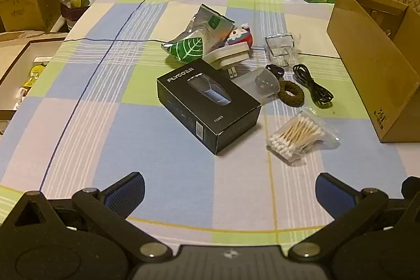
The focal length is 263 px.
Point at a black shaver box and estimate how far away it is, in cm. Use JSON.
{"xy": [208, 105], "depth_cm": 32.9}
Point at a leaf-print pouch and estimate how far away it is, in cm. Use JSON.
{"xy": [187, 49], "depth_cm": 43.5}
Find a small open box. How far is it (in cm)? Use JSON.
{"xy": [15, 89], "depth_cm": 65.8}
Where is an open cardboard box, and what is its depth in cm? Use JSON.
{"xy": [402, 75], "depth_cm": 31.9}
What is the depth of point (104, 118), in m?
0.352
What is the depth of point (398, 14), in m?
0.538
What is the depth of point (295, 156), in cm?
32.9
